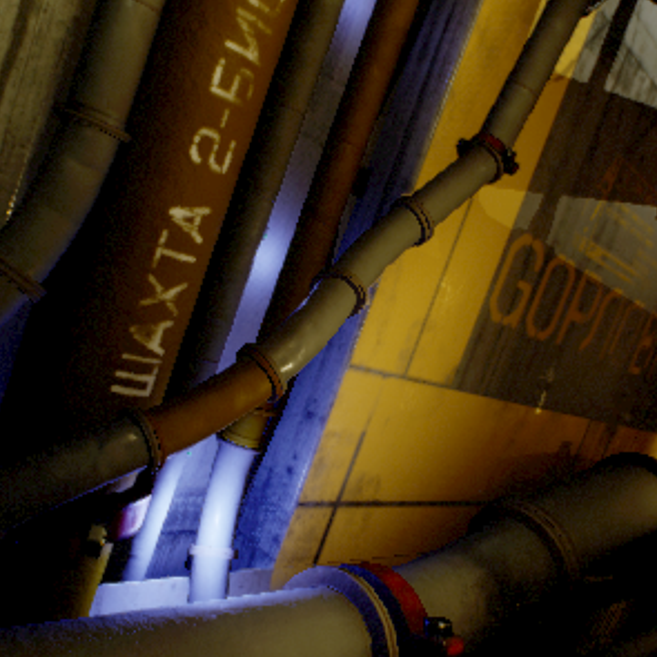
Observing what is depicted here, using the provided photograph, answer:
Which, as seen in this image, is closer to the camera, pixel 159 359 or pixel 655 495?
pixel 159 359

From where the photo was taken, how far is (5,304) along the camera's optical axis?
9.69 ft

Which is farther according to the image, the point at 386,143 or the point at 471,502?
the point at 471,502

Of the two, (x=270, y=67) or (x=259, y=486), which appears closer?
(x=270, y=67)

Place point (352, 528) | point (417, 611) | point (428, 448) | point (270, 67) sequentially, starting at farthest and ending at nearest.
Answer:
point (428, 448) > point (352, 528) > point (417, 611) > point (270, 67)

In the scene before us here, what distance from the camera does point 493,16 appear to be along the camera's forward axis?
485 cm

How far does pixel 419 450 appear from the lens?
589cm

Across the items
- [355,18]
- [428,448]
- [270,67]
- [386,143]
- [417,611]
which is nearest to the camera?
[270,67]

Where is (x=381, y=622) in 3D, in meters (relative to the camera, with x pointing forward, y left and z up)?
(3.95, -0.31, -1.66)

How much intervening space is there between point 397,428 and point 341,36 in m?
2.85

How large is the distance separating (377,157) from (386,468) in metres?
2.40

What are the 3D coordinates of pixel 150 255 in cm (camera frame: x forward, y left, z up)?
(337, 83, 34)

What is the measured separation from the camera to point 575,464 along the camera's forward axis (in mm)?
8204

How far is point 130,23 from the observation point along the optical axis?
298 centimetres

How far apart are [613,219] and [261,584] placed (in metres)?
4.75

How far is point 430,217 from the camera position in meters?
4.37

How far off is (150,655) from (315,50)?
3.17 meters

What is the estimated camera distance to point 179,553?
16.5ft

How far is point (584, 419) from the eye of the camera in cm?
797

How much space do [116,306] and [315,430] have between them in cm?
205

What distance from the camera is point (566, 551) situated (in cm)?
533

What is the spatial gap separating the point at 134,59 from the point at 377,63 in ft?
5.90

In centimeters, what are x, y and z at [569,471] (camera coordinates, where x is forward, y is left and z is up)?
(813, -279, -167)
